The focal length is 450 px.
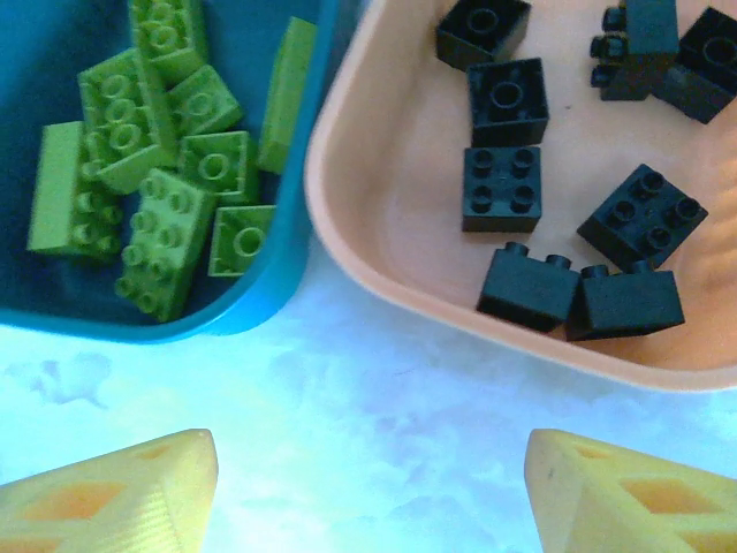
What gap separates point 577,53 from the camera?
0.705ft

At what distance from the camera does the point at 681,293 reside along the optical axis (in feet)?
0.59

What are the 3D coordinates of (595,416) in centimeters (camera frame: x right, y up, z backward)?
(9.1, -5.4, -18.0)

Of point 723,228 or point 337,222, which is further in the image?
point 723,228

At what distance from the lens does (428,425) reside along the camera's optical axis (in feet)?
0.62

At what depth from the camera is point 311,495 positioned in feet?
0.62

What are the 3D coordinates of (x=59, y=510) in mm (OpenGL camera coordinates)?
(-47, -35, -68)

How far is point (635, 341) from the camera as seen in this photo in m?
0.18

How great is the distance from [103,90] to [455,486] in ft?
0.79

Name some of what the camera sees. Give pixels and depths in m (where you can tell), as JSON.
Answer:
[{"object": "orange tub", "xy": [380, 230], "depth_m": 0.206}, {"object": "teal tub", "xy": [288, 265]}]

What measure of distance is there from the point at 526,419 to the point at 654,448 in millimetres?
49

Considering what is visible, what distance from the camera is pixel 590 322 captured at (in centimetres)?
15.8

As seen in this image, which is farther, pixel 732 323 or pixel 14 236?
pixel 14 236

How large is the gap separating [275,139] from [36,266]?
0.14 metres

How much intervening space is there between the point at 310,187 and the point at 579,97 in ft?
0.47

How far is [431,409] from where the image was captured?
0.626ft

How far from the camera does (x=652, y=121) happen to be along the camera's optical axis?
0.20 meters

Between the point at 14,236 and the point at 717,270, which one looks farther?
the point at 14,236
